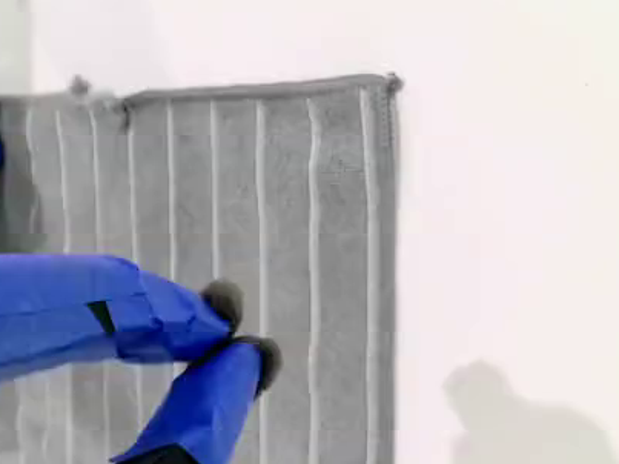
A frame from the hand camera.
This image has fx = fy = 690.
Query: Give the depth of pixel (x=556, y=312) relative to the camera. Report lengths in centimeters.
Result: 21.0
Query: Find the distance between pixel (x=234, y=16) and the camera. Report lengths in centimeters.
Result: 29.1
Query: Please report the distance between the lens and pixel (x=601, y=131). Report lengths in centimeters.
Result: 20.3
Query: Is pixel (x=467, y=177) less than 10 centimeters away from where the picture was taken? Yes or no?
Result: No.
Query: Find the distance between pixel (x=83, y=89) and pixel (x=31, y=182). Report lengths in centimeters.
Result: 6.4
